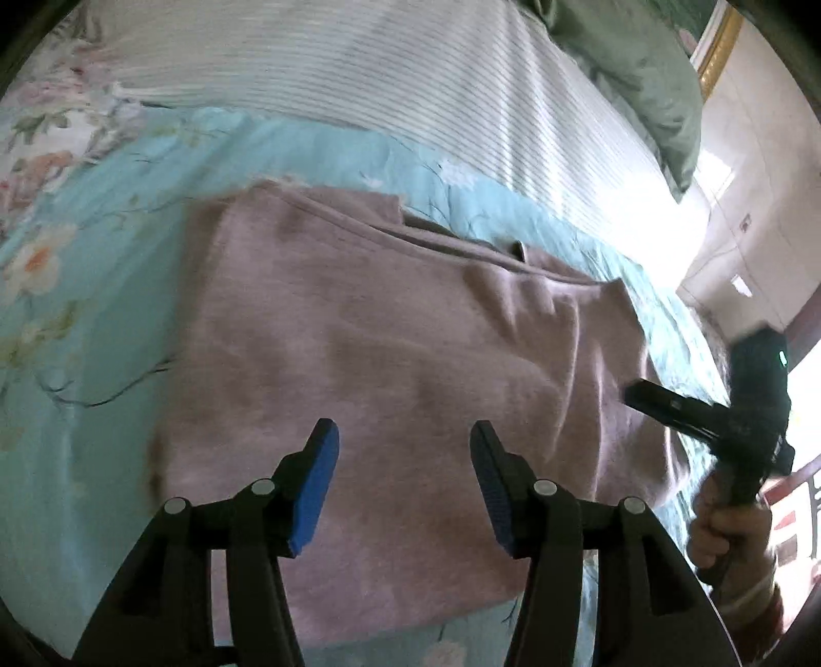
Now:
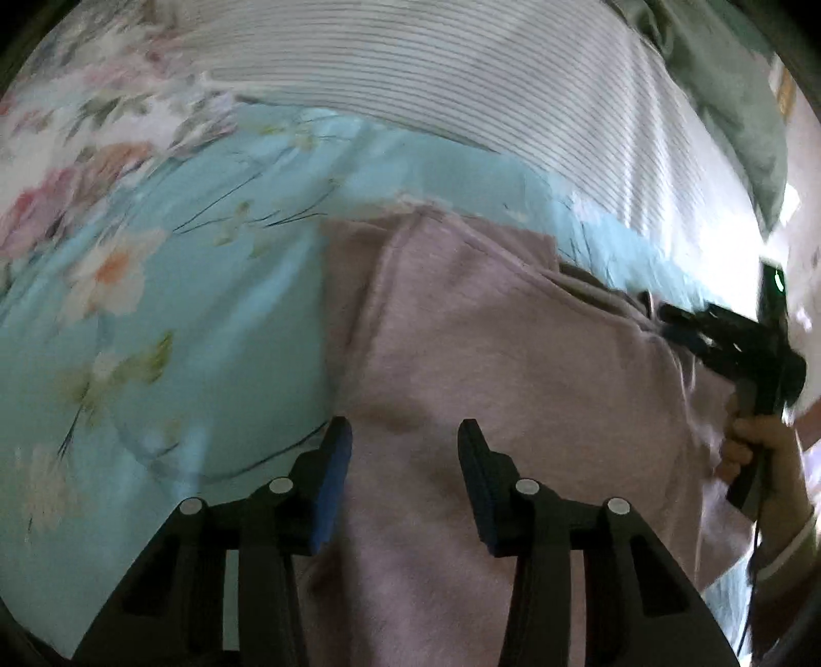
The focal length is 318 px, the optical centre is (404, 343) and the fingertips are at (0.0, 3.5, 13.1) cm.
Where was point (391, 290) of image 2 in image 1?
[226, 248]
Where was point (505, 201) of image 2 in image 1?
[362, 170]
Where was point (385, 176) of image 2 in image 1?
[251, 160]
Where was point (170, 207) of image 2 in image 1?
[80, 205]
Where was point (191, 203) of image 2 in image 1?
[96, 201]
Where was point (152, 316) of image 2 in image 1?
[63, 292]
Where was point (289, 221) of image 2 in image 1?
[165, 207]
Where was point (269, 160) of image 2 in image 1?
[159, 157]
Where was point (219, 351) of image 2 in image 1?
[104, 310]
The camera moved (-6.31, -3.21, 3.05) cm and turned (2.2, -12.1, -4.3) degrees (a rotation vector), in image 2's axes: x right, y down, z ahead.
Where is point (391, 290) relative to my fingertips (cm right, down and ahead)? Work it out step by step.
Match in image 1: (226, 248)
Lens distortion: too large to triangulate
Estimated depth ≈ 16.8 cm
Right of the camera = (x - centre x) · depth / focal length = (391 - 404) · 16.8 / 318 = -0.7 cm
Down from the camera = (y - centre y) · depth / focal length = (290 - 343) · 16.8 / 318 = -2.8 cm
From the fingertips = (right, down, depth) - fingertips = (-0.7, -2.8, 16.8) - (0.0, 3.5, 13.1) = (-0.7, -6.3, 3.7) cm
Between the fingers? no
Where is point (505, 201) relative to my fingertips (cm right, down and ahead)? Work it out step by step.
Match in image 1: (362, 170)
Lens distortion: too large to triangulate
Estimated depth ≈ 26.8 cm
Right of the camera ≈ 9.6 cm
Down from the camera ≈ -13.4 cm
From the fingertips = (right, down, depth) - fingertips = (9.6, -13.4, 26.8) - (0.0, 3.5, 13.1) = (9.6, -16.9, 13.7) cm
Between the fingers? no
